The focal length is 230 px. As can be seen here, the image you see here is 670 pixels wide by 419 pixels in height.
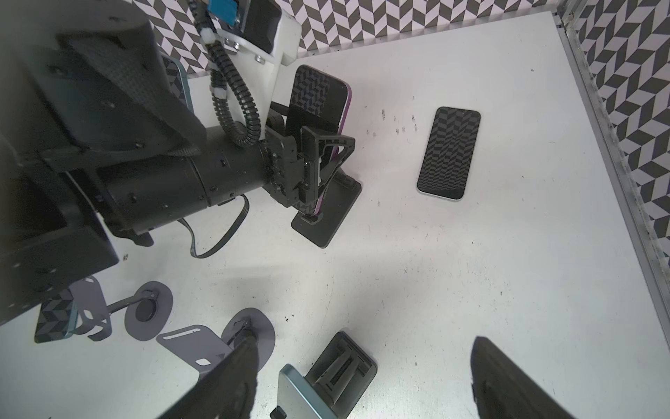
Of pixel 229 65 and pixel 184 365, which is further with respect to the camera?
pixel 184 365

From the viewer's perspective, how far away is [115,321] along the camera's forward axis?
39.1cm

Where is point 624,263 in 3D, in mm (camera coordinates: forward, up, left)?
(300, -56, -356)

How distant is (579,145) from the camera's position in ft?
1.17

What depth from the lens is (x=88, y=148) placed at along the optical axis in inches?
4.88

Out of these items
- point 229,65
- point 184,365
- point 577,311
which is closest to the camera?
point 229,65

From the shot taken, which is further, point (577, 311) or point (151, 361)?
point (151, 361)

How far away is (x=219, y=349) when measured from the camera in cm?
27.4

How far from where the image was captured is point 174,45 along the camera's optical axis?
0.49 metres

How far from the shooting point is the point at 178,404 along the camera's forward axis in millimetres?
61

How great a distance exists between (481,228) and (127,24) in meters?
0.39

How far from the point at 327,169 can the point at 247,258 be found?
0.747ft

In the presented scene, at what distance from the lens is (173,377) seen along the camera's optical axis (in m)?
0.35

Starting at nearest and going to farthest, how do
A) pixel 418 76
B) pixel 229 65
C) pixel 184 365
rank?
pixel 229 65
pixel 184 365
pixel 418 76

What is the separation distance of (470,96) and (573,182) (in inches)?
7.84

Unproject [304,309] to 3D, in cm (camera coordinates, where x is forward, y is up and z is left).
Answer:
(34.5, -12.7, 6.5)

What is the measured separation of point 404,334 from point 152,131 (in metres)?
0.33

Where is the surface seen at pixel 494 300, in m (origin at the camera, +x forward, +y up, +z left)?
(0.311, -0.103, -0.194)

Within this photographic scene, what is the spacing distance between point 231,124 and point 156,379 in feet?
1.29

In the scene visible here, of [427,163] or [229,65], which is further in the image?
[427,163]

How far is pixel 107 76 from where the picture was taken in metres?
0.11

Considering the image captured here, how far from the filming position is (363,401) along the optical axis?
11.88 inches

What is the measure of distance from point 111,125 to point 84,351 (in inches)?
18.83
